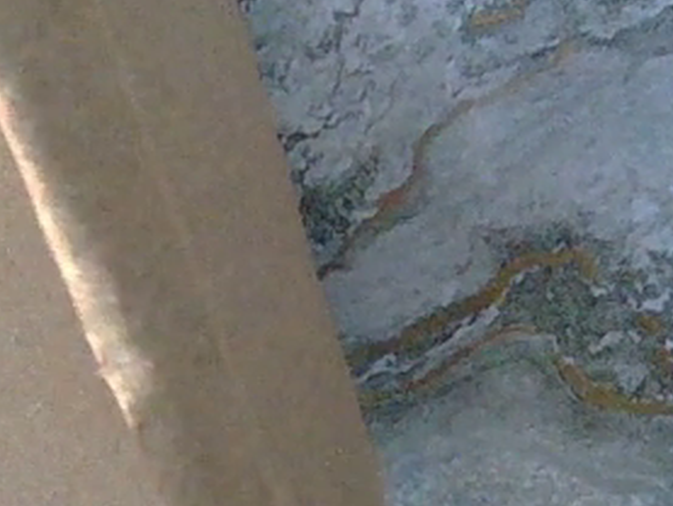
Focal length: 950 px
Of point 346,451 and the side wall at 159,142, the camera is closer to the side wall at 159,142.
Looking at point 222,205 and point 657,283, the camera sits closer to point 222,205.
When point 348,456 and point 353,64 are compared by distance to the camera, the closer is point 348,456.
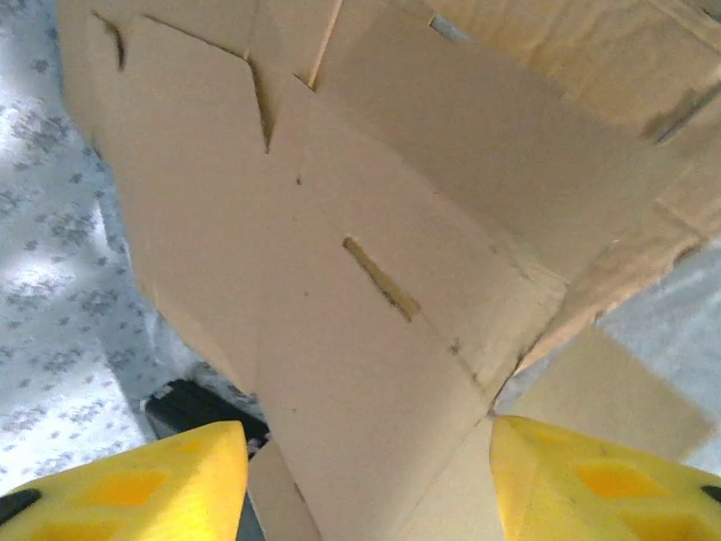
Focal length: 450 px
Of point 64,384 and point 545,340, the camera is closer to point 545,340.
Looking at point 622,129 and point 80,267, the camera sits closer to point 622,129.
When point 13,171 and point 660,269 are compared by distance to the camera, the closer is point 660,269.
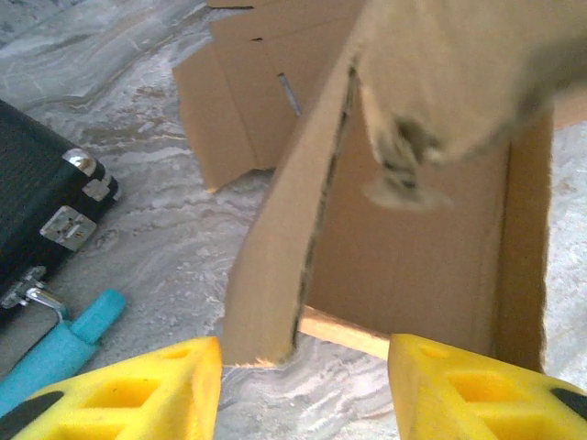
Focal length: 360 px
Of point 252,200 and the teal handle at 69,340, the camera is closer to the teal handle at 69,340.
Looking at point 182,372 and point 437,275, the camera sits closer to point 182,372.
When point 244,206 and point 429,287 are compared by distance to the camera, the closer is point 429,287.
